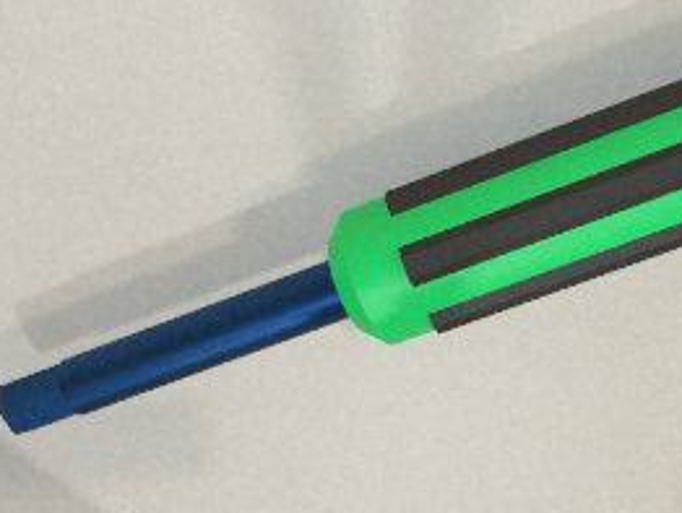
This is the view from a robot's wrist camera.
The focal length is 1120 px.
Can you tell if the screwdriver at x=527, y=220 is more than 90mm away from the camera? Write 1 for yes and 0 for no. 1
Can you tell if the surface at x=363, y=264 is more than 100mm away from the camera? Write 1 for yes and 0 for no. 1
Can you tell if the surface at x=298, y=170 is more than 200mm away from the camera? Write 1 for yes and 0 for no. 0
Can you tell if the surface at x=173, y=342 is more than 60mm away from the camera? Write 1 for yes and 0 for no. 1
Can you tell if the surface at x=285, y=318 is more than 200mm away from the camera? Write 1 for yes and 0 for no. 0
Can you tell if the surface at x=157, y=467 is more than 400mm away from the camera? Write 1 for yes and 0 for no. 0
